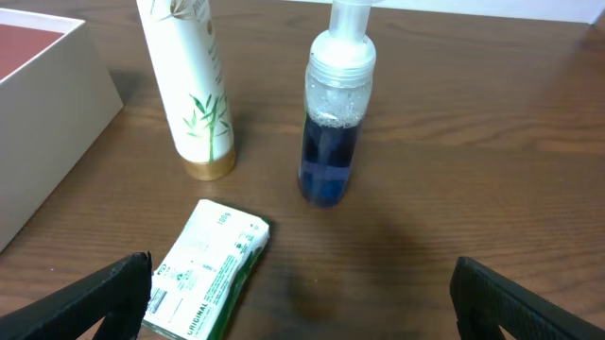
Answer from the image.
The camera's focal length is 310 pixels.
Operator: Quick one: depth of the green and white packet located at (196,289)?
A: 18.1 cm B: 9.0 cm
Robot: A
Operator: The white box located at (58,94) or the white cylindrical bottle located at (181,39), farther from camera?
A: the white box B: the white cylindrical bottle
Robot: A
